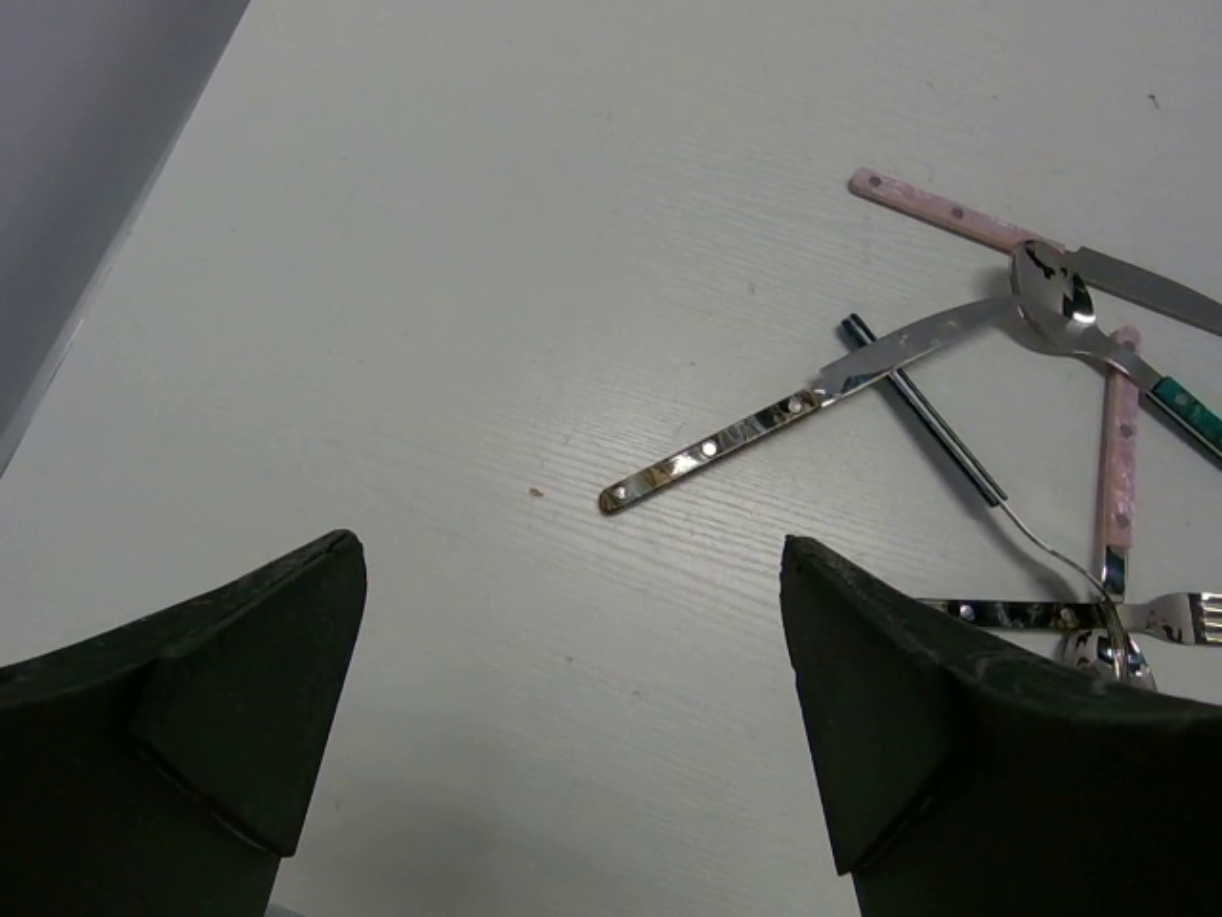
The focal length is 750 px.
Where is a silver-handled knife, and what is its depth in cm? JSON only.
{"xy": [944, 329], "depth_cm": 37.9}
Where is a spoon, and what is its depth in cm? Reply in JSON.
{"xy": [1054, 300], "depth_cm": 36.7}
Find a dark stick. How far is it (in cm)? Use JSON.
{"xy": [854, 325], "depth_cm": 37.8}
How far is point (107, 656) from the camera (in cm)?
8.4
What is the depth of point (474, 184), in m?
0.403
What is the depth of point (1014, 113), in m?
0.416
